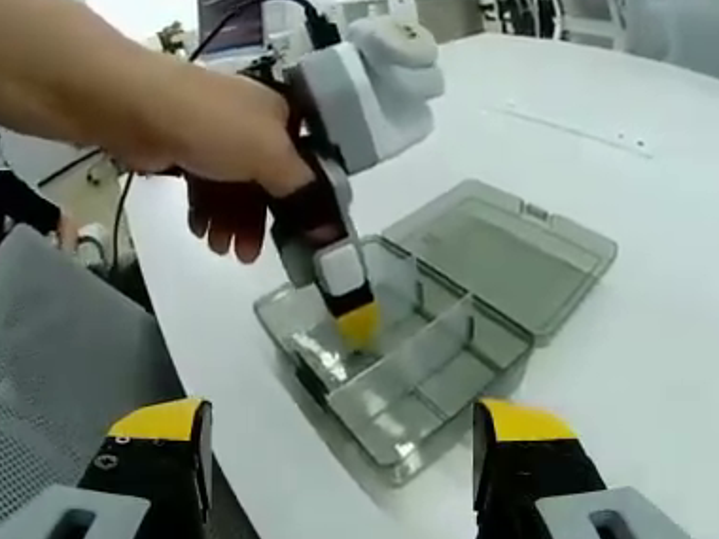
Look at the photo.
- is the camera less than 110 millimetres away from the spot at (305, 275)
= No
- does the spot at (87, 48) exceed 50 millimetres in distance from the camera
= Yes
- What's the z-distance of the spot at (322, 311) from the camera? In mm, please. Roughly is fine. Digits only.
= 324
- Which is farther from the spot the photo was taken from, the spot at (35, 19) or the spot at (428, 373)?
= spot at (428, 373)
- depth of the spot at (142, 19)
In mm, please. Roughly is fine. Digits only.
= 3032
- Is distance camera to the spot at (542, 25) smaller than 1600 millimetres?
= No
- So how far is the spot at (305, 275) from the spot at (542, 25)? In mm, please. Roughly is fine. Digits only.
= 4410
